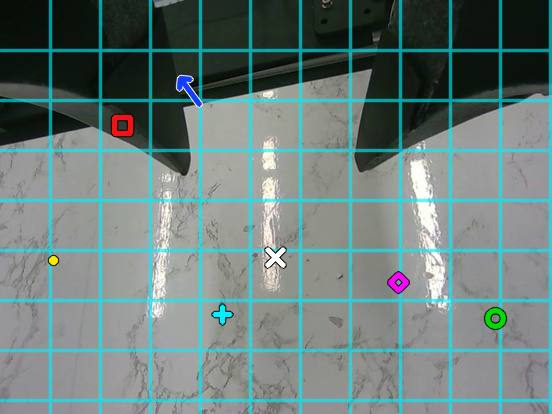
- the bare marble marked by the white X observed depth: 0.28 meters
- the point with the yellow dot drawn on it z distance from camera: 0.35 meters
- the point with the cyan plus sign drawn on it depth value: 0.28 meters
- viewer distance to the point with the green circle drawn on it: 0.22 meters
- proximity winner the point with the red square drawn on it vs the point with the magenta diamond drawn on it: The point with the red square drawn on it
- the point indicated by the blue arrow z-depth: 0.37 meters
